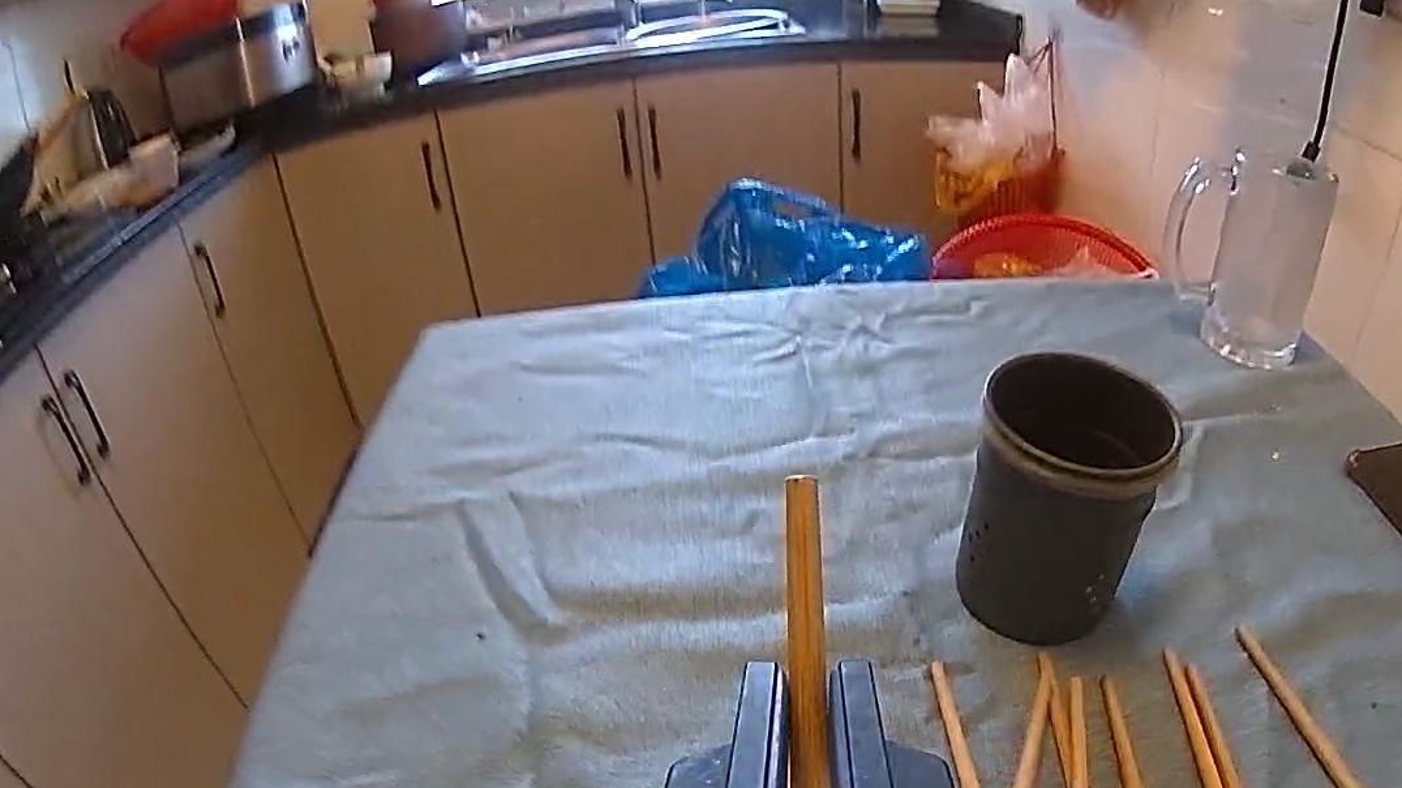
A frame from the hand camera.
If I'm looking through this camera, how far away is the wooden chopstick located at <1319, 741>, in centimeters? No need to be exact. ~28 centimeters
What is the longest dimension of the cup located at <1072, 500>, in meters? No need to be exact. ~0.12 meters
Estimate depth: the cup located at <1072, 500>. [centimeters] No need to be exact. ~28 centimeters
